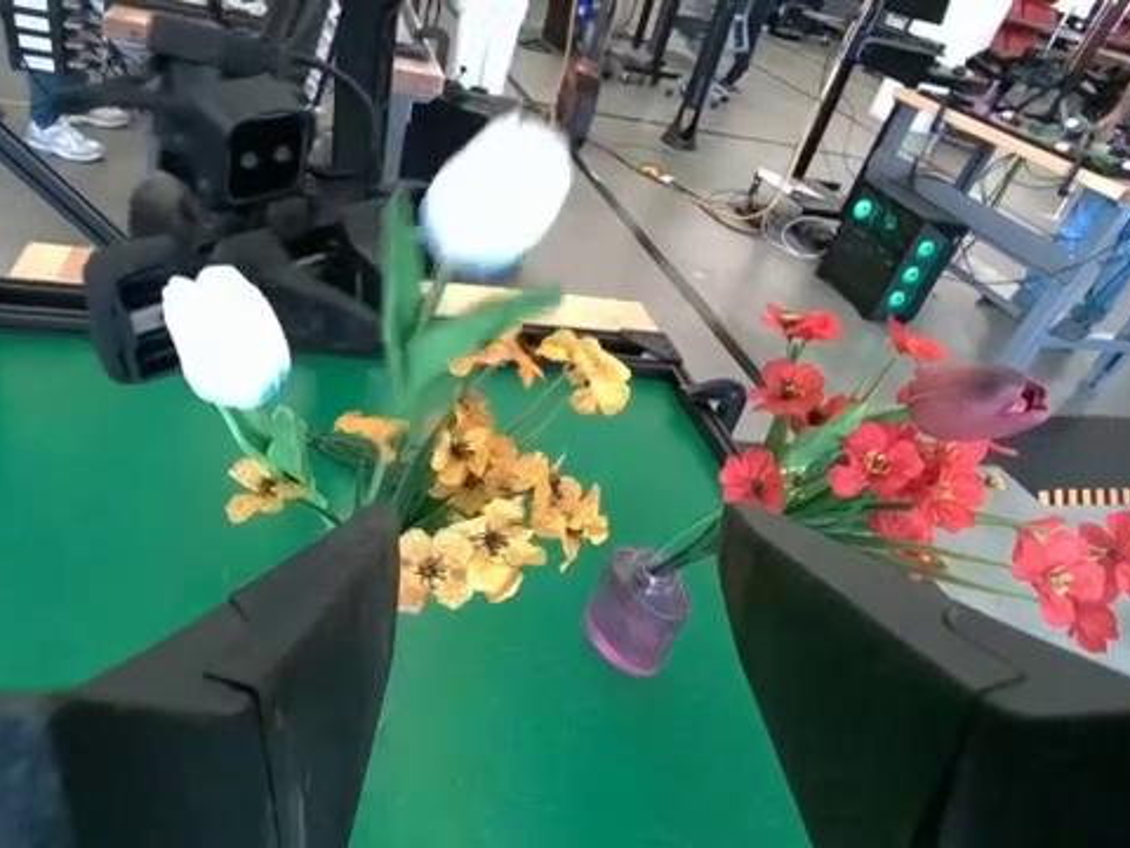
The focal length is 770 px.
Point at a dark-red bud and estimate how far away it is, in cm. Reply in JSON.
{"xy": [978, 401], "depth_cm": 30.0}
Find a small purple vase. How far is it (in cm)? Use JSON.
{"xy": [632, 615], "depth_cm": 52.8}
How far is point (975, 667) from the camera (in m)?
0.062
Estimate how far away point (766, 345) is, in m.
3.111
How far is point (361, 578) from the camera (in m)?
0.082
